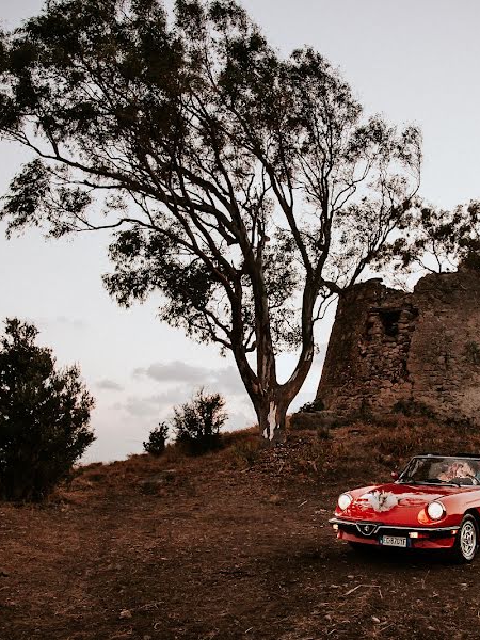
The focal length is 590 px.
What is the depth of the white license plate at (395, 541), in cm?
707.4
